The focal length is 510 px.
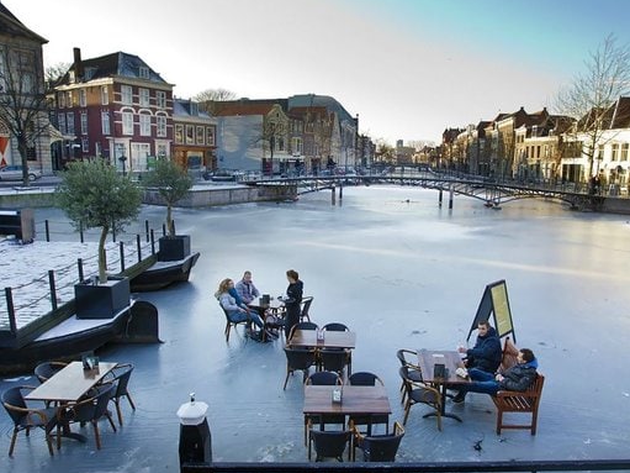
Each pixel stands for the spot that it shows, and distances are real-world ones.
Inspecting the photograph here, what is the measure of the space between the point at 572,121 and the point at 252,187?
36.1 metres

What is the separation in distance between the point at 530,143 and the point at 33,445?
75.4 m

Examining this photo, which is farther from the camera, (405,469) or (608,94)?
(608,94)

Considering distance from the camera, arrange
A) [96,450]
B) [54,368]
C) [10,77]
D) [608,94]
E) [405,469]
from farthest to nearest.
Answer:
[608,94] → [10,77] → [54,368] → [96,450] → [405,469]

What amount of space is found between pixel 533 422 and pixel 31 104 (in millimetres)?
41495

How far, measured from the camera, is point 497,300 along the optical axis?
8719mm

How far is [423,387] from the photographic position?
22.1ft

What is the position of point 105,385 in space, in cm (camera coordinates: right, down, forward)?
(-280, 200, 693)

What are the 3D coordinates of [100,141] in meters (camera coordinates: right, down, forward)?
(-20.40, -9.03, 50.26)

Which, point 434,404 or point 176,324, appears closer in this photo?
point 434,404

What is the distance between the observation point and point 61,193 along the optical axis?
35.3ft

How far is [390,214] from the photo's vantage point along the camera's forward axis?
36536mm

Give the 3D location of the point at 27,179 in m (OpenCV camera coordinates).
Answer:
(-18.55, -3.64, 34.30)

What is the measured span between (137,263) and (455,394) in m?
9.12

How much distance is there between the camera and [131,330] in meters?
9.90

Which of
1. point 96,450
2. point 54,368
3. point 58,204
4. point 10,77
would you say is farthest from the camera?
point 10,77

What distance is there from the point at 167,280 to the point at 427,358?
924cm

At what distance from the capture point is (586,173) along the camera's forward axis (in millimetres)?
54462

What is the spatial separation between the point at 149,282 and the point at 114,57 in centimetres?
4326

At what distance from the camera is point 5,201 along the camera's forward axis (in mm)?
27156

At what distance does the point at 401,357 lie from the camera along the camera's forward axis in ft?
24.5

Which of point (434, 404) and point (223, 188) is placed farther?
point (223, 188)

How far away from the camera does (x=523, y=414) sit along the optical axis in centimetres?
700
